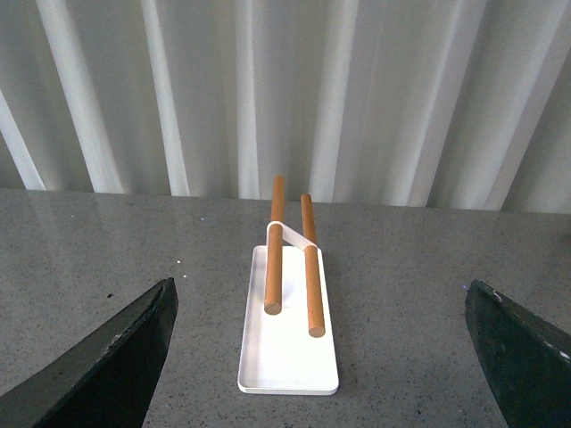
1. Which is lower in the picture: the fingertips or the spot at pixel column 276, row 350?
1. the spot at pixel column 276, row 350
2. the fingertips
1
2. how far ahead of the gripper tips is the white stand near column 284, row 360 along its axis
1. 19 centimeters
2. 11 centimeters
1
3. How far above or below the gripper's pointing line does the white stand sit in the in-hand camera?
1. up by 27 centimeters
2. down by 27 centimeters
2
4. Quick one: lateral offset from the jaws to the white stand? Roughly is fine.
left by 1 centimeter
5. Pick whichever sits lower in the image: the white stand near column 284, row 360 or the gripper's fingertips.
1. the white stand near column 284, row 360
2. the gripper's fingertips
1
